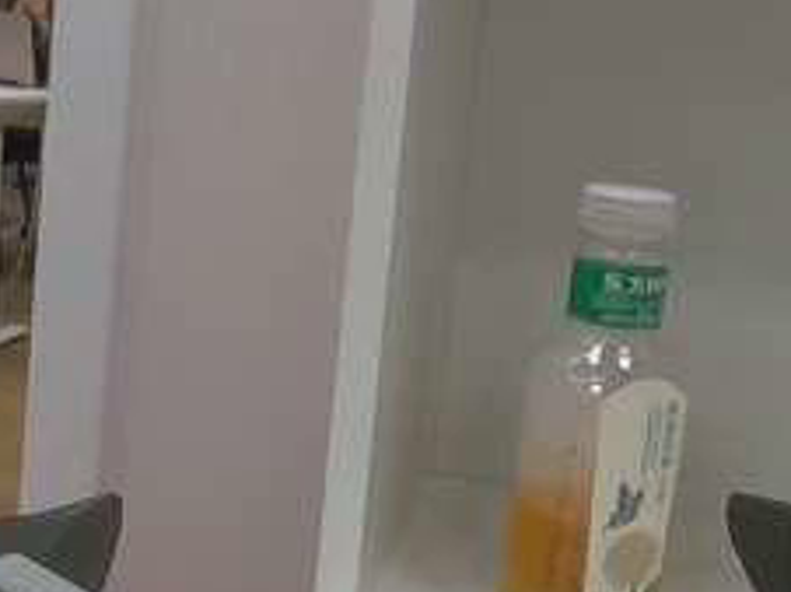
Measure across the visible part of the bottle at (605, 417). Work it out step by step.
Actual span ≈ 6.6 cm
Opposite edges: (527, 407), (683, 428)
Span in the image = √((683 - 527)² + (428 - 407)²) = 157 px
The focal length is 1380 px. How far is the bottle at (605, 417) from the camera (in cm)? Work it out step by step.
Distance from the camera = focal length × actual span / span in the image = 1380 × 6.6 / 157 = 58.0 cm
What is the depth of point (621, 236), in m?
0.57
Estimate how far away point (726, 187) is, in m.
0.78
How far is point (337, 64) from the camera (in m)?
0.83
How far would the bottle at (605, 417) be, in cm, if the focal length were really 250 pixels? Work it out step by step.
Distance from the camera = focal length × actual span / span in the image = 250 × 6.6 / 157 = 10.5 cm
